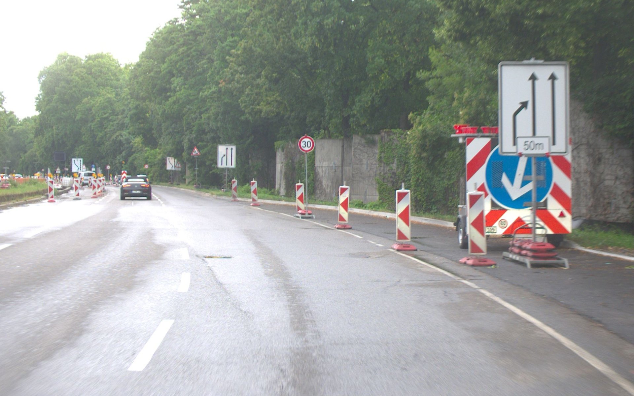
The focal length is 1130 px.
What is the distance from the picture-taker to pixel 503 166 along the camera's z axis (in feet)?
76.3

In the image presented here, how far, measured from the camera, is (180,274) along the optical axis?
17283 millimetres

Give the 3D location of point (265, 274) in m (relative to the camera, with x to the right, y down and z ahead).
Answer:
(-0.77, 1.24, 17.66)

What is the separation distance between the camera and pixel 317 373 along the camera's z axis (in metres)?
8.75

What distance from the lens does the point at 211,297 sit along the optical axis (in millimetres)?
14070

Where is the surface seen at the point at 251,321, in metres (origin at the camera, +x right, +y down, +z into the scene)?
(-0.67, 1.34, 11.97)

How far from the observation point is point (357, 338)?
35.0 feet

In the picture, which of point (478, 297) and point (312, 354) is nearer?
point (312, 354)

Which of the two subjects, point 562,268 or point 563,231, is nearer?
point 562,268

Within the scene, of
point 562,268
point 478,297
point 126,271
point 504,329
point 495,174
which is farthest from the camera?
point 495,174

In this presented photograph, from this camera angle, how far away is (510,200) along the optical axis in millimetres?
23313

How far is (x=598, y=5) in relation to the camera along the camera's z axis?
90.5ft

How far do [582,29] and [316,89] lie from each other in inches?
1360

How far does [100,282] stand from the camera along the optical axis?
15.8 m

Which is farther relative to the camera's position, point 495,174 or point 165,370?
point 495,174

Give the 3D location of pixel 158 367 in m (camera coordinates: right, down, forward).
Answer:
(-1.23, 1.35, 8.90)

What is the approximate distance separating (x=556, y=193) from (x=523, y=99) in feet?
13.9

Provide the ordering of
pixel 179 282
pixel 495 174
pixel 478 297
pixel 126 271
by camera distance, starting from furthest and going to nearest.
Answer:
pixel 495 174, pixel 126 271, pixel 179 282, pixel 478 297

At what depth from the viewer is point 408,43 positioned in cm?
5592

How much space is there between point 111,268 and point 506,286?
20.8ft

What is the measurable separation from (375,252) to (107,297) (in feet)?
33.0

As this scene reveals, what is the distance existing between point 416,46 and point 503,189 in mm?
32081

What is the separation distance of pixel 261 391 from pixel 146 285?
300 inches
